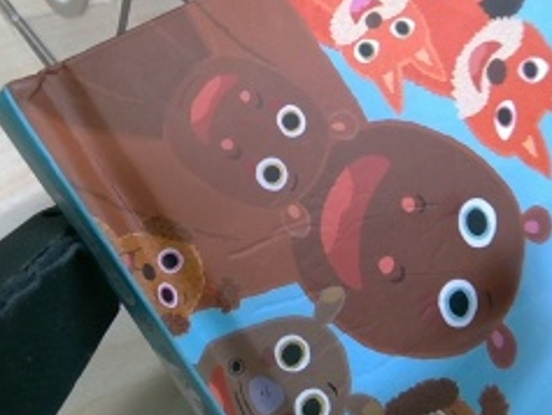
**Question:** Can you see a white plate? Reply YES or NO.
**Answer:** NO

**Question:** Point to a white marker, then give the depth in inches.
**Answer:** no white marker visible

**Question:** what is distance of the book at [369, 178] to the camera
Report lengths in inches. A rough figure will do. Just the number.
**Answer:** 3

